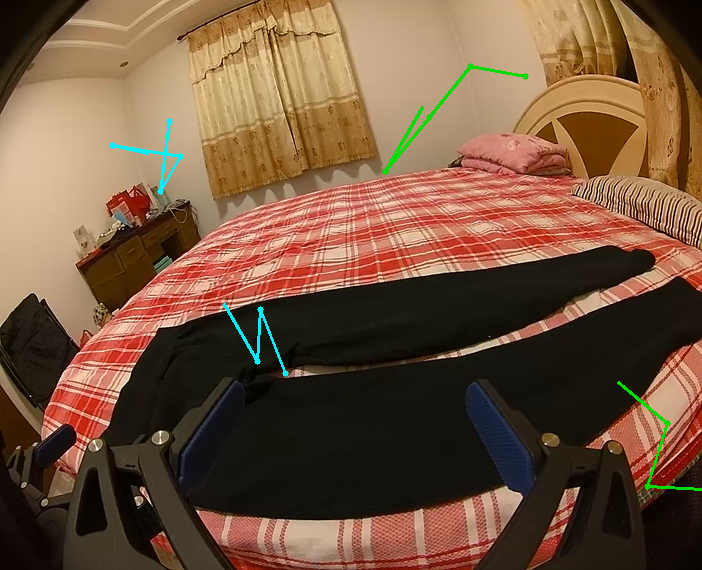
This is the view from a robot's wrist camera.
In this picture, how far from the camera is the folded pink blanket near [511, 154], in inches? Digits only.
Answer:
36.5
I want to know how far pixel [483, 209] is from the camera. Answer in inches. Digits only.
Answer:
23.8
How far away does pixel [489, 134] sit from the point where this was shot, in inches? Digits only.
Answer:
44.3
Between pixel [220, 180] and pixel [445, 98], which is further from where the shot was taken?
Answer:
pixel [220, 180]
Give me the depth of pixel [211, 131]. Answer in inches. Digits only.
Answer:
70.4
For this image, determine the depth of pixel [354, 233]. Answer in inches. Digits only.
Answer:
24.2
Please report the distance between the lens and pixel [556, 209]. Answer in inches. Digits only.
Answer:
21.0
